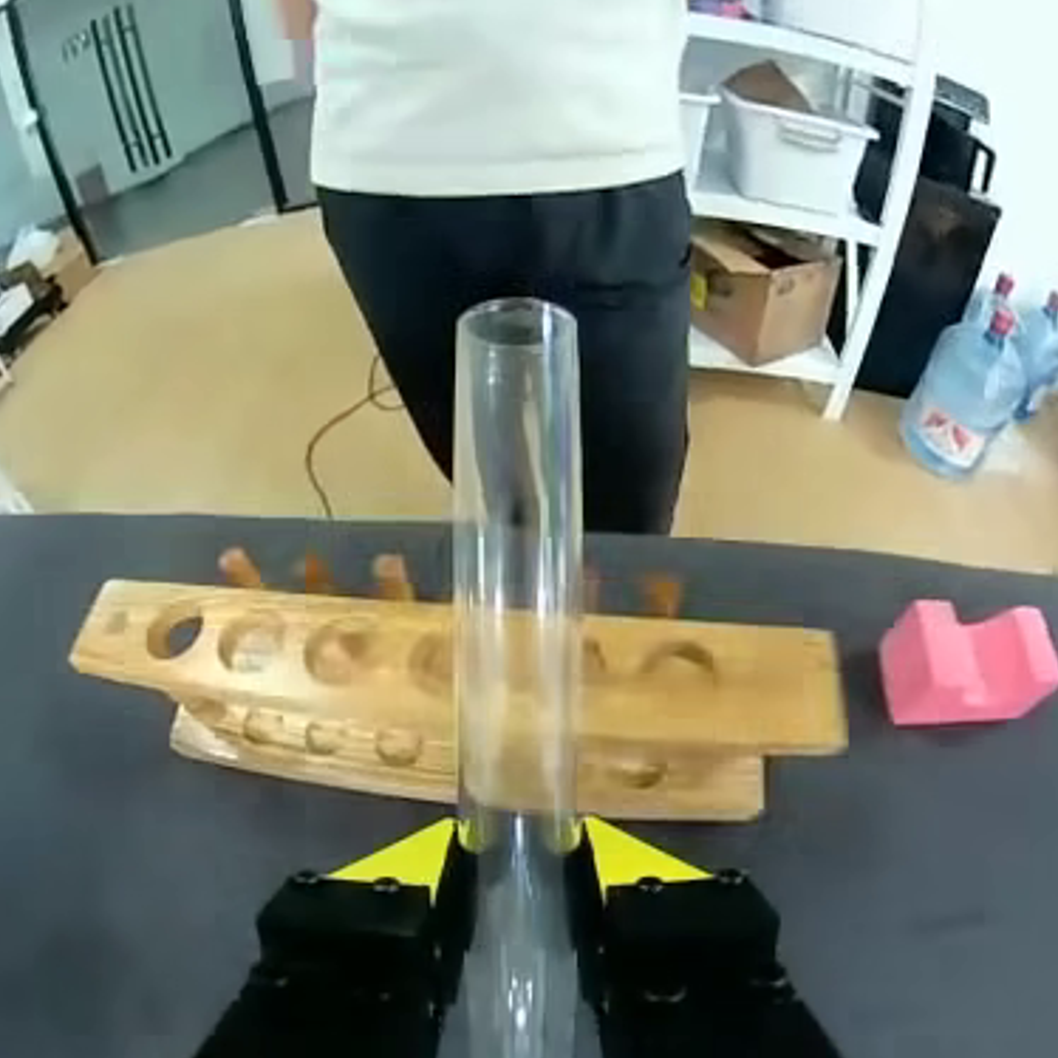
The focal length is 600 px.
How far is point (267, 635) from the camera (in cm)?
16.1
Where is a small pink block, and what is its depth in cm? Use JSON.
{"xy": [946, 669], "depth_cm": 19.7}
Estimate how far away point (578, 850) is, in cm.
10.2
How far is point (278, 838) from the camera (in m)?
0.207
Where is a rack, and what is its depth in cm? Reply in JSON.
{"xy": [833, 366], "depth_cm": 134.2}
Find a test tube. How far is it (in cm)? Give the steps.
Location: (516, 507)
Endpoints: (459, 760), (572, 760)
Size in the image = 572 - 459 = 113 px
Real size ≈ 2.0 cm
Depth = focal length · real size / size in the image = 600 · 2.0 / 113 = 10.6 cm
